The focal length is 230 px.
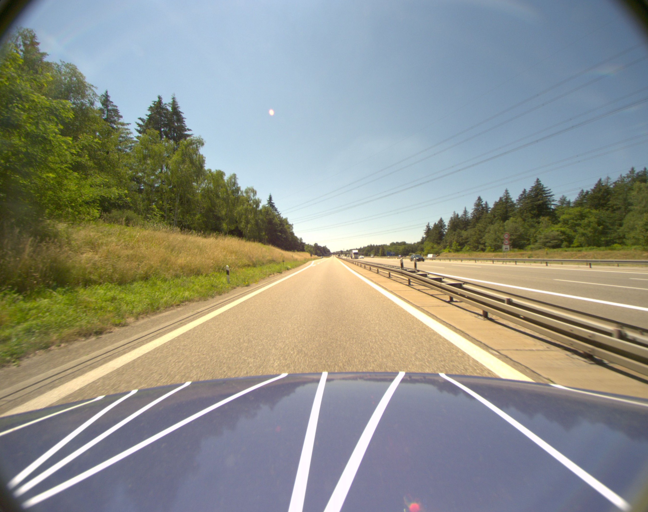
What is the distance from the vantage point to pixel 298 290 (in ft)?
36.3

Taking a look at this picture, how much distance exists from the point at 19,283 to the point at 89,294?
1318 millimetres

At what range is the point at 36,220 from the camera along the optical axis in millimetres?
8420

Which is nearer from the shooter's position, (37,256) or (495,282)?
(37,256)

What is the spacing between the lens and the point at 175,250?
1253cm

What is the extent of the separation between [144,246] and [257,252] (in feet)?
43.7

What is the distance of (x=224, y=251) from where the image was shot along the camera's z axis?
17323 mm

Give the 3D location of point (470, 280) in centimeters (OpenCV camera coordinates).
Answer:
(859, 129, 1343)

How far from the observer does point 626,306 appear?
6.61 meters

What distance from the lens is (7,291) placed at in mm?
4826

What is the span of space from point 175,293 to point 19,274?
3353mm

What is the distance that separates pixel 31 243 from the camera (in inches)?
246

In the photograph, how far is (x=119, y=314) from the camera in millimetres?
5771

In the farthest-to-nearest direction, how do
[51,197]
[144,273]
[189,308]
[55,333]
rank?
[51,197]
[144,273]
[189,308]
[55,333]

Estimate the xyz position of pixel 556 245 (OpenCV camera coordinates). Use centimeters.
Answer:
(7345, -400, 7228)

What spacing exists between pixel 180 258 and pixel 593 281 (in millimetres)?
20697

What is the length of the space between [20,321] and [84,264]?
106 inches

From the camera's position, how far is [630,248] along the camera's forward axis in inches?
1680

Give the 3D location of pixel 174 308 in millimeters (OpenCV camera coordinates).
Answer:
(-4686, 1556, 7087)

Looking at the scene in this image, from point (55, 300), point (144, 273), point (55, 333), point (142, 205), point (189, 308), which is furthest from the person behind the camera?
point (142, 205)

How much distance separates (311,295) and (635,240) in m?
67.6

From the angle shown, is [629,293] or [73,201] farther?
[73,201]
